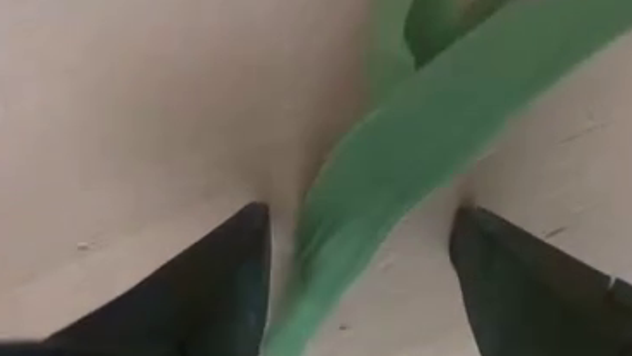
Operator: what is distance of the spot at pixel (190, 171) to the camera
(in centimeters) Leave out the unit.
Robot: 10.4
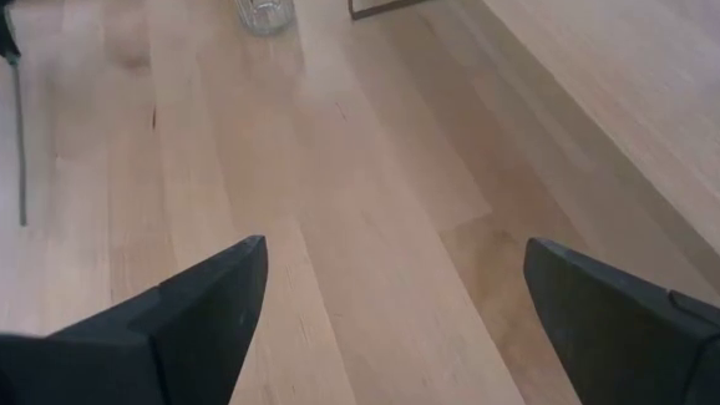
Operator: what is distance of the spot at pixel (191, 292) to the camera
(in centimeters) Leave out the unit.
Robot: 7.6
